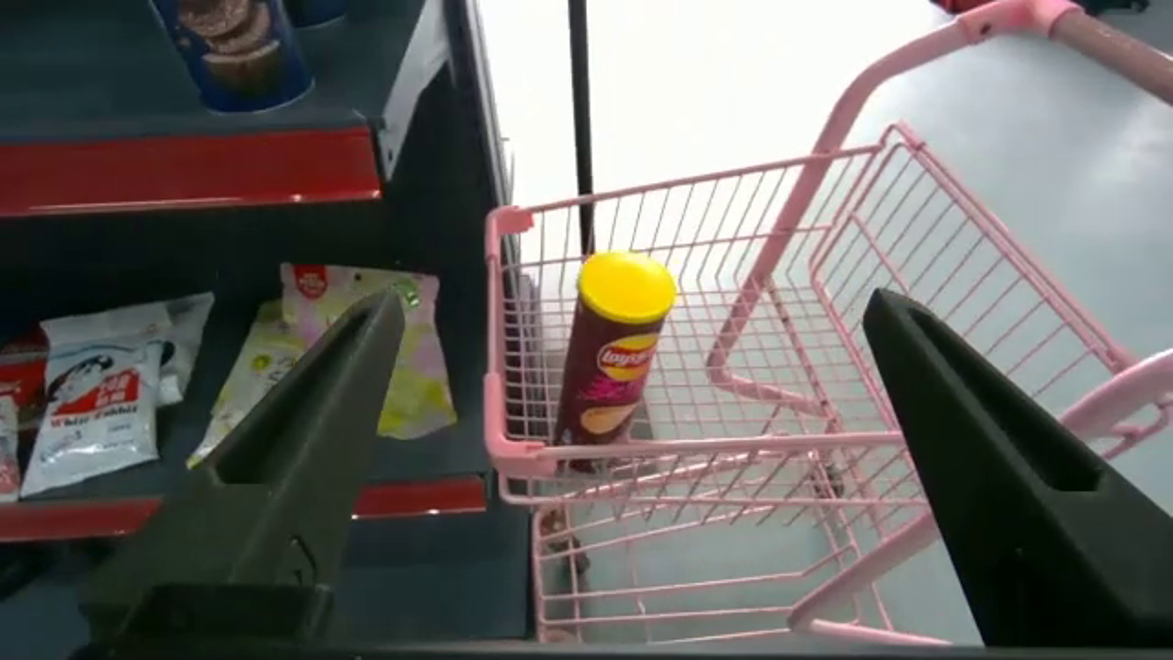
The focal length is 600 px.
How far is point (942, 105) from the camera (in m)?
2.491
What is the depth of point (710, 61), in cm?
269.6
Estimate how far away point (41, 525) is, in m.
0.665
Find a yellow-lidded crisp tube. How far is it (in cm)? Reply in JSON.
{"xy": [625, 281], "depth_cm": 42.1}
